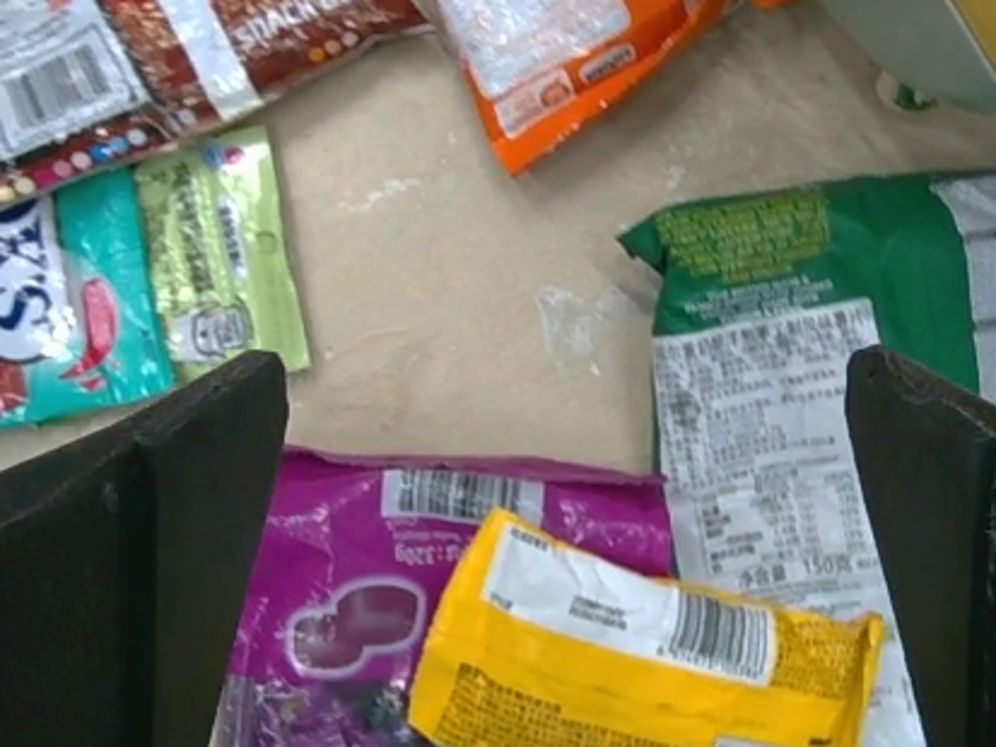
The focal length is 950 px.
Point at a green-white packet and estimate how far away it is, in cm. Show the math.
Pixel: (225, 290)
Endpoints: (154, 269), (284, 246)
Apparent span = sqrt((284 - 154)^2 + (269 - 246)^2) = 132 px
Physical span: about 4.5 cm
Distance = focal length * physical span / apparent span = 950 * 4.5 / 132 = 32.4 cm
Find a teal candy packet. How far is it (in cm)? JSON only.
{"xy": [6, 319], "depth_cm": 31.1}
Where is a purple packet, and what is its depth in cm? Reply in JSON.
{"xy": [365, 540], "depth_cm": 26.9}
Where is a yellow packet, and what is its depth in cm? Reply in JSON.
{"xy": [563, 656], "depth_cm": 25.0}
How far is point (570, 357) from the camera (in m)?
0.34
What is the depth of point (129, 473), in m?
0.10
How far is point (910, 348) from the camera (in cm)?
30.9
